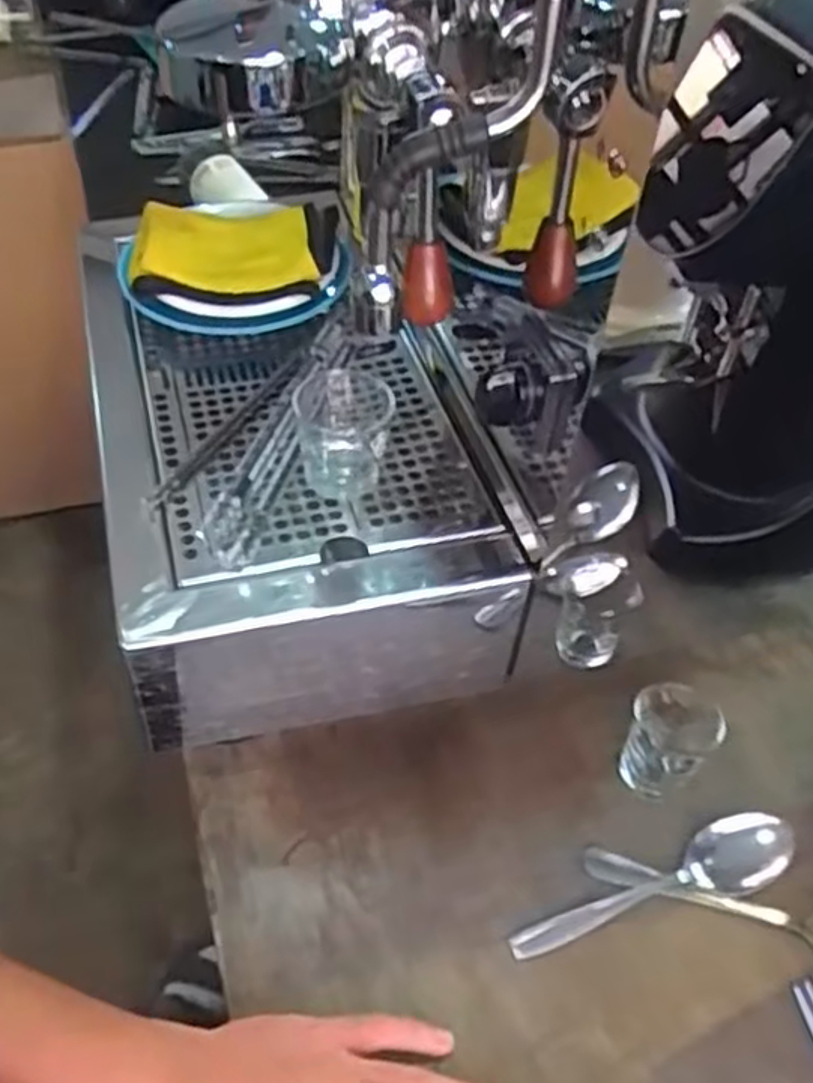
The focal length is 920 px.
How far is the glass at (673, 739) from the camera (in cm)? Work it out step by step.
Edges: (659, 682), (659, 795)
Actual size across the view ≈ 6.5 cm
Size in the image = 795 − 682 = 113 px
Distance from the camera = focal length × actual size / size in the image = 920 × 6.5 / 113 = 52.9 cm
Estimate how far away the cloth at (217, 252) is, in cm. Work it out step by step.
Edges: (130, 258), (329, 261)
Actual size across the view ≈ 13.2 cm
Size in the image = √((329 − 130)² + (261 − 258)²) = 199 px
Distance from the camera = focal length × actual size / size in the image = 920 × 13.2 / 199 = 61.0 cm
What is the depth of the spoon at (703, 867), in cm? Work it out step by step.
Edges: (510, 936), (794, 851)
Actual size across the view ≈ 15.9 cm
Size in the image = √((794 − 510)² + (936 − 851)²) = 296 px
Distance from the camera = focal length × actual size / size in the image = 920 × 15.9 / 296 = 49.4 cm
